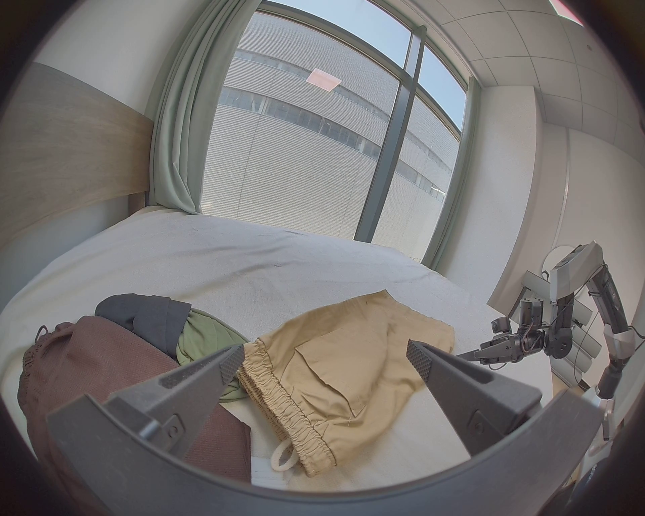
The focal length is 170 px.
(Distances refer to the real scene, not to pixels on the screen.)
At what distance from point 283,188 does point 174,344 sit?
3.705ft

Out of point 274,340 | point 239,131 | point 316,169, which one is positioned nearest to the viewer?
point 274,340

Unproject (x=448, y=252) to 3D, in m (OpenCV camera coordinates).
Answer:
(1.412, -0.074, 1.679)

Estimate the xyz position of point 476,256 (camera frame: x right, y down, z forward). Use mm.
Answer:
(1602, -27, 1438)

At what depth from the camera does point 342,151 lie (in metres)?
1.182

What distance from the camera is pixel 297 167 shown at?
1099 mm

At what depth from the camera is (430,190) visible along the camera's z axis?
1.602 m

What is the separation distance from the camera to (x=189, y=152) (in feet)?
2.198

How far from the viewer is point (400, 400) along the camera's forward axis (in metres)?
0.199

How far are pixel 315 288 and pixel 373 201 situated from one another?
1140mm

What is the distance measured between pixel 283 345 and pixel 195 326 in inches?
5.06

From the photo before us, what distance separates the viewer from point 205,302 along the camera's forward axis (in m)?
0.286

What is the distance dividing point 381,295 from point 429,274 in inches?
29.81

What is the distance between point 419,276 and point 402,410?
0.854 metres

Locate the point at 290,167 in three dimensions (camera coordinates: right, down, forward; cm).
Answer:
(-22.0, -61.8, 108.1)

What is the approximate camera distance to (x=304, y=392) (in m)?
0.161

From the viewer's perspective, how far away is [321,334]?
272 mm

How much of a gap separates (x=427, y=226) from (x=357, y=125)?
1.321 meters

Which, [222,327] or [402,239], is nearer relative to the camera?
[222,327]

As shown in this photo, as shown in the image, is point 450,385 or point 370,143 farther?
point 370,143

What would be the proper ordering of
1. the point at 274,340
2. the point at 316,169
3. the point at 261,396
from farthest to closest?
1. the point at 316,169
2. the point at 274,340
3. the point at 261,396

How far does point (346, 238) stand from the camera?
152.0cm
